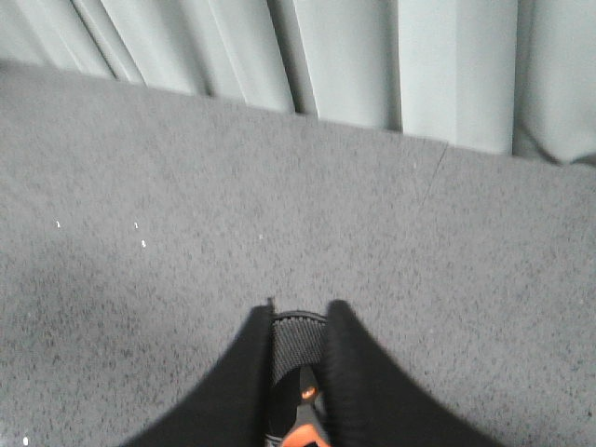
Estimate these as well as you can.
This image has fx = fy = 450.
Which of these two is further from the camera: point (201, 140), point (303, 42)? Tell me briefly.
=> I think point (201, 140).
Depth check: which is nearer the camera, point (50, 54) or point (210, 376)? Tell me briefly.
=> That's point (210, 376).
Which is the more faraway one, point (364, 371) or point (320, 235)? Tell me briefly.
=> Point (320, 235) is further away.
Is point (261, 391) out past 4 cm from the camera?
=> yes
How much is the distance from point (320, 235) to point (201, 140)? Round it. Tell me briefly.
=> Approximately 25 cm.
